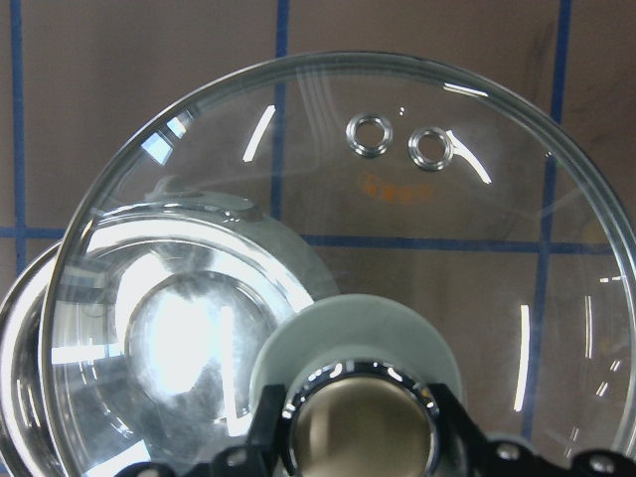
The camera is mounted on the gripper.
How far away does pixel column 85, row 144 sit from the point where this was shot (inches)? Number only.
16.3
How far away does pixel column 283, row 333 sit from the point where this was shot (inches)? Number only.
6.0
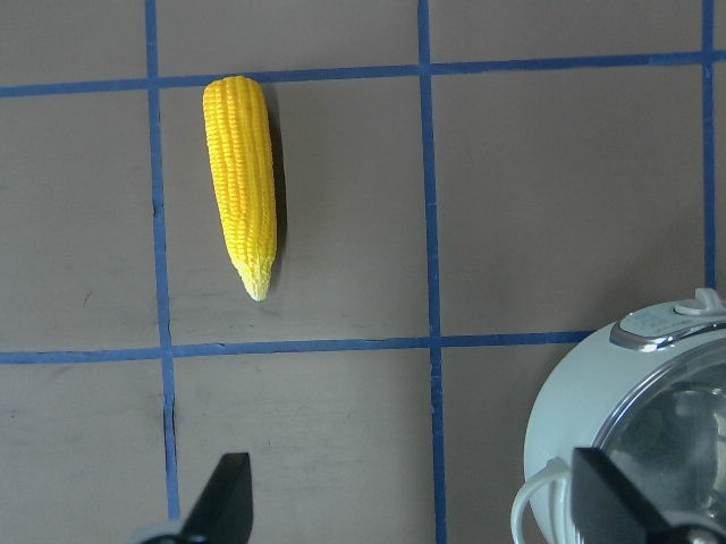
How far away does pixel column 197, row 340 sit from the point where this was shot (inches)? Number only.
18.6
How far away does pixel column 149, row 417 sit from the point where this was shot (inches)? Number only.
18.7
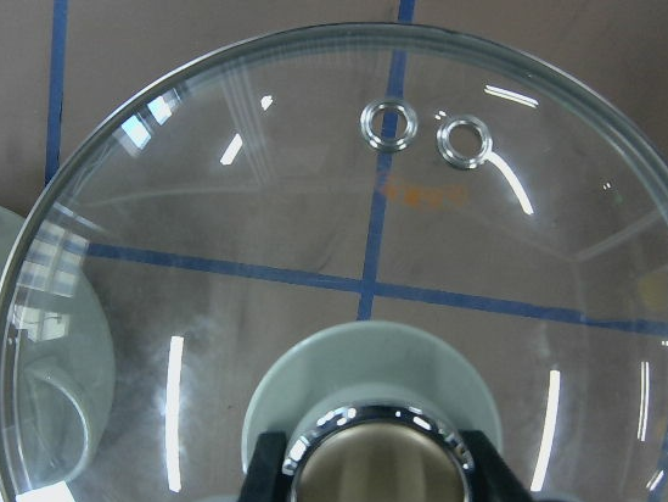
How far away does pixel column 374, row 128 sit from the point where this was shot (inches)? Number only.
9.9
How far away does pixel column 396, row 317 sit from the point where this was shot (inches)? Number only.
16.2
